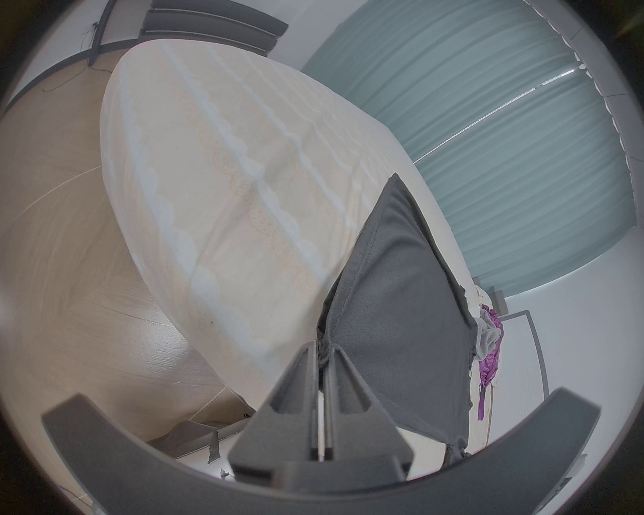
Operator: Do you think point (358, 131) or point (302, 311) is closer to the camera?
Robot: Point (302, 311).
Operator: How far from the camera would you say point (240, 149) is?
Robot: 5.0in.
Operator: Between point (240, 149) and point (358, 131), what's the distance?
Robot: 16.3in.
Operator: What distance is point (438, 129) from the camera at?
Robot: 42.9in.
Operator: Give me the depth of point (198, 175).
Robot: 3.9in.
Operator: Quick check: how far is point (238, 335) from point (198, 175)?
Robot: 4.4in.
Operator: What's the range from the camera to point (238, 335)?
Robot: 3.7in.
